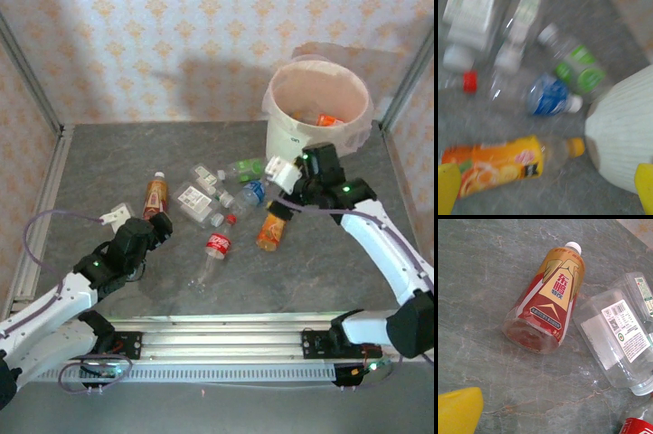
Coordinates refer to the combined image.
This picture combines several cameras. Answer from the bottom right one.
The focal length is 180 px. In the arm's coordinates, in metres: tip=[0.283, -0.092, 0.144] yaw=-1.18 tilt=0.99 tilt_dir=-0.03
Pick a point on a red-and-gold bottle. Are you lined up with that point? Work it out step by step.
Red-and-gold bottle: at (550, 303)
Spot straight below the gripper: (508, 399)
Error right in the picture ≈ 0.018 m
Error up in the picture ≈ 0.095 m
Picture right, in the arm's axes = (cos(yaw), sin(yaw)) = (cos(-1.18), sin(-1.18)) = (0.381, -0.925)
Picture up, in the arm's axes = (-sin(yaw), cos(yaw)) = (0.925, 0.381)
Move = error right × picture right + error up × picture up = 0.018 × (0.381, -0.925) + 0.095 × (0.925, 0.381) = (0.095, 0.020) m
Goal = tip + move = (0.283, -0.092) + (0.095, 0.020) = (0.378, -0.072) m
Distance to move = √(0.095² + 0.020²) = 0.097 m
Lined up (within 0.02 m)? 0.097 ≥ 0.02, so no
